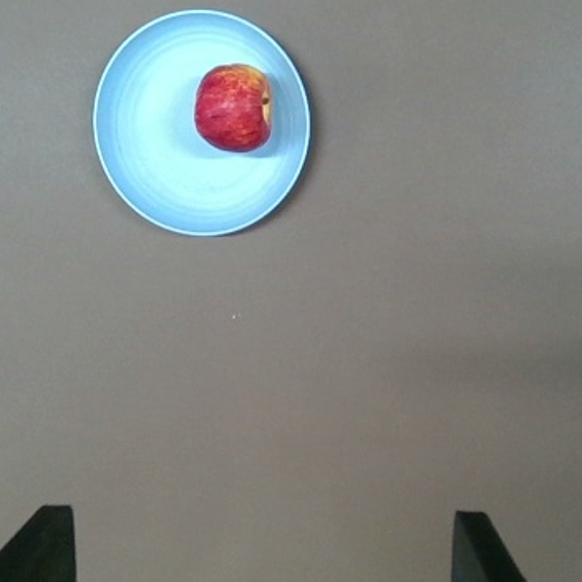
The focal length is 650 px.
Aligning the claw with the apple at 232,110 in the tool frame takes 50 mm left and 190 mm up.
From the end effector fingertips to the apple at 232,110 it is 431 mm.
